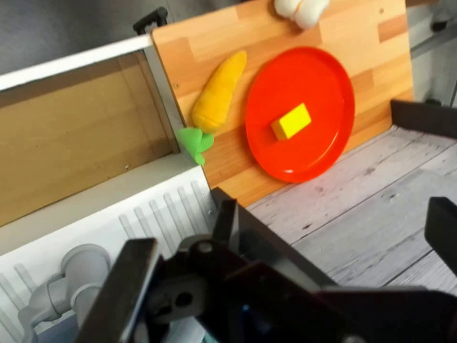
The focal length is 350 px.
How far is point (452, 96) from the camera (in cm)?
142.7
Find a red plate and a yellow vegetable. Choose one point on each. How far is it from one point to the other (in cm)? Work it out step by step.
Red plate: pixel (324, 81), depth ≈ 48.8 cm
Yellow vegetable: pixel (218, 95), depth ≈ 39.7 cm
Gap across the image ≈ 13.9 cm
Depth gap = 48.8 - 39.7 = 9.1 cm
Straight-line distance = sqrt(gap across the image^2 + depth gap^2) = sqrt(13.9^2 + 9.1^2) = 16.6 cm
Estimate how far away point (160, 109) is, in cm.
48.2
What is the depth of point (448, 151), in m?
0.493
